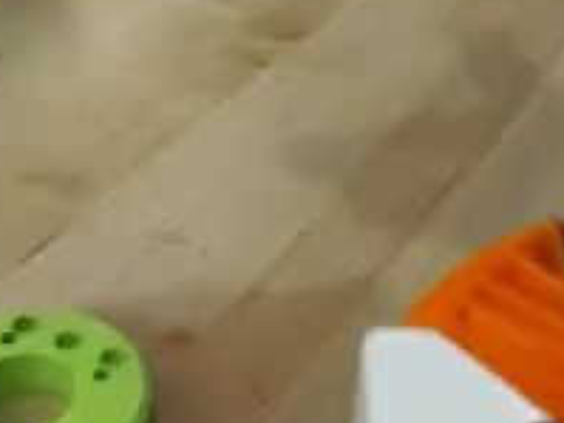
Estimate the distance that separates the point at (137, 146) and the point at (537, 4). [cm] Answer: 28.1 centimeters
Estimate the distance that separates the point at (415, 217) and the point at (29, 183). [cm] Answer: 18.2 centimeters
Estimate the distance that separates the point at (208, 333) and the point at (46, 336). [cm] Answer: 6.4 centimeters
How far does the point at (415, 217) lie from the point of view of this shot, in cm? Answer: 47.2 centimeters
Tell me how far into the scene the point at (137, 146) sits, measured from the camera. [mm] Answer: 518 millimeters
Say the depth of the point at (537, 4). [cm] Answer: 64.3 centimeters
